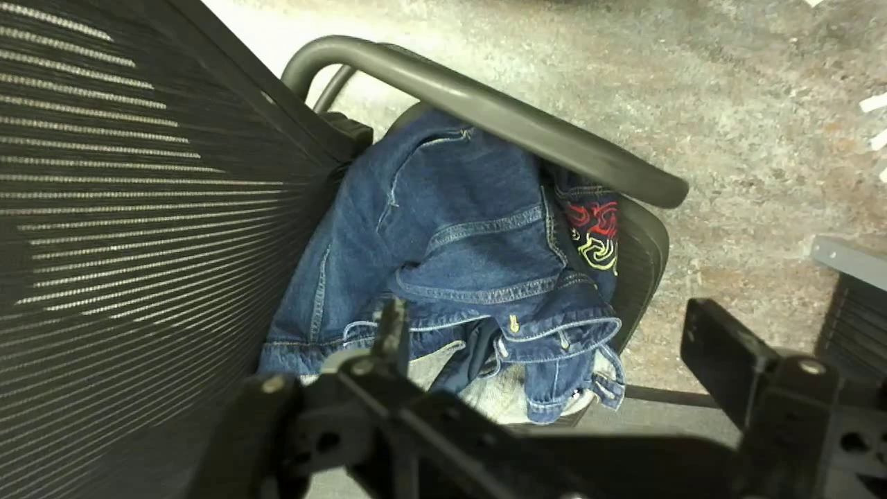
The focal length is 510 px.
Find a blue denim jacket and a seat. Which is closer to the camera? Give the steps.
Blue denim jacket: pixel (445, 234), depth ~ 46.3 cm
Seat: pixel (174, 161), depth ~ 33.5 cm
Depths: 33.5 < 46.3
Closer: seat
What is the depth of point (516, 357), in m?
0.586
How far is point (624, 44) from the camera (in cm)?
101.6
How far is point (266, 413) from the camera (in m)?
0.099
